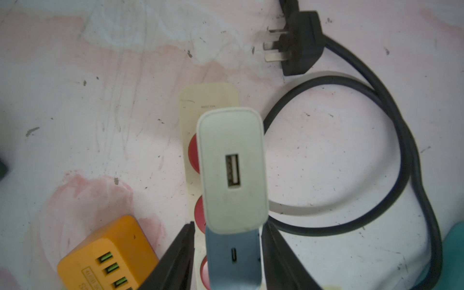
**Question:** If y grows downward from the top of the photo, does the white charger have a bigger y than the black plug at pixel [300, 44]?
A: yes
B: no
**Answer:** A

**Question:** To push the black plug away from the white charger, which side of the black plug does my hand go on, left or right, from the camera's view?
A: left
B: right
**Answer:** A

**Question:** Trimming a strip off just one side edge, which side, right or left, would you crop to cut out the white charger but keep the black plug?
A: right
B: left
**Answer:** B

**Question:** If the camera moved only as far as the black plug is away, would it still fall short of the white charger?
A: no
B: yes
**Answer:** A

